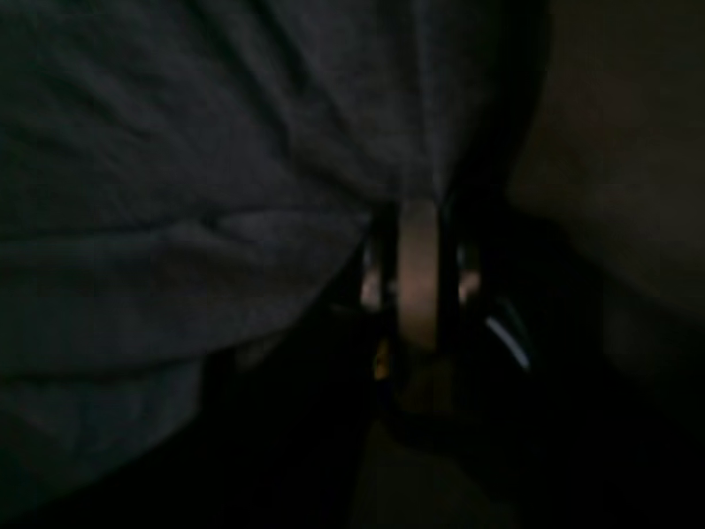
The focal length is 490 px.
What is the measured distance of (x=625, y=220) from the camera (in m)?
0.089

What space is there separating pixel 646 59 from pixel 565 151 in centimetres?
2.2

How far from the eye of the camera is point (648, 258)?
0.288 ft

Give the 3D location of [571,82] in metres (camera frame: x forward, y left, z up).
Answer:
(0.093, -0.044, 0.037)

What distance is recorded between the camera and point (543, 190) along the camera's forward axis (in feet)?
0.317

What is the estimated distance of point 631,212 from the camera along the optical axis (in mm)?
88

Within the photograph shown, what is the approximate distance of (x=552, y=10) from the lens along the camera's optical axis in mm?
92

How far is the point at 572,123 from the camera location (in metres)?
0.092

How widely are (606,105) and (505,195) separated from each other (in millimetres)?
27

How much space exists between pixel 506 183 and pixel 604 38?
33mm

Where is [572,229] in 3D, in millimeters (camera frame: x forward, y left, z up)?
(95, -46, 7)

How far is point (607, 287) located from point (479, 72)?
52mm

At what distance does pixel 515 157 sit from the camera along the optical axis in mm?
99

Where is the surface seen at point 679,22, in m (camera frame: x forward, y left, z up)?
(0.080, -0.059, 0.044)

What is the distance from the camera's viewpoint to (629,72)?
0.087 meters

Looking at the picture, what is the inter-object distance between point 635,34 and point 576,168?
0.087ft

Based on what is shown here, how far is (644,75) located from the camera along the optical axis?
0.282ft

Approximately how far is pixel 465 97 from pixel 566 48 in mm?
22
